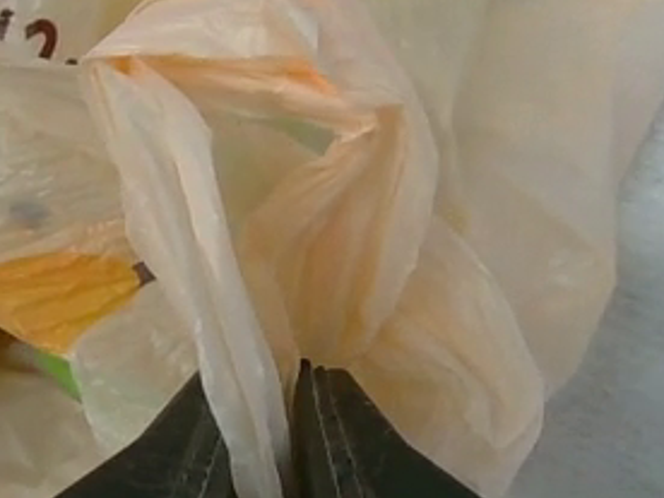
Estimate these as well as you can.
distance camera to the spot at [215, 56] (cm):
11
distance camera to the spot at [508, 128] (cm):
19
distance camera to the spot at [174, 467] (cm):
10
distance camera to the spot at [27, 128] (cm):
14
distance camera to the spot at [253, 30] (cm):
12
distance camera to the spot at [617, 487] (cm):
21
